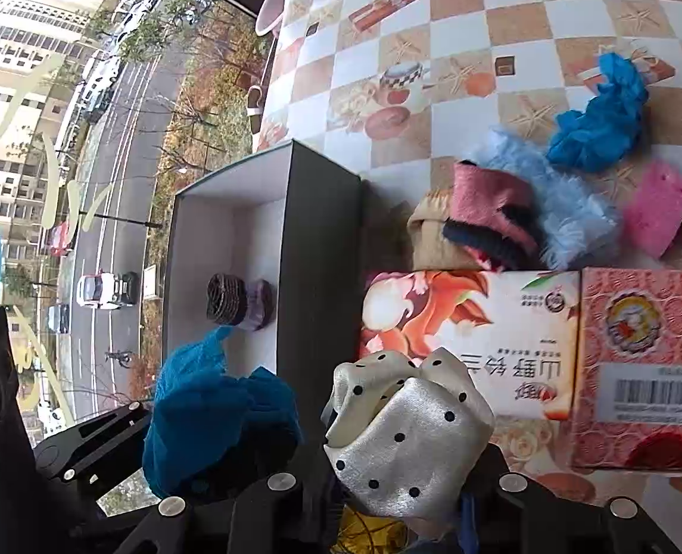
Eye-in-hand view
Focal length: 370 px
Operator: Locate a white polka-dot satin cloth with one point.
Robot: 413,448
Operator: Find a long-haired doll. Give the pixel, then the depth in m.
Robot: I can't tell, because I don't see any long-haired doll.
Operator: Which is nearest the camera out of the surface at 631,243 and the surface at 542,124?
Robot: The surface at 631,243 is nearer.
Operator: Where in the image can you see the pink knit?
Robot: 490,198
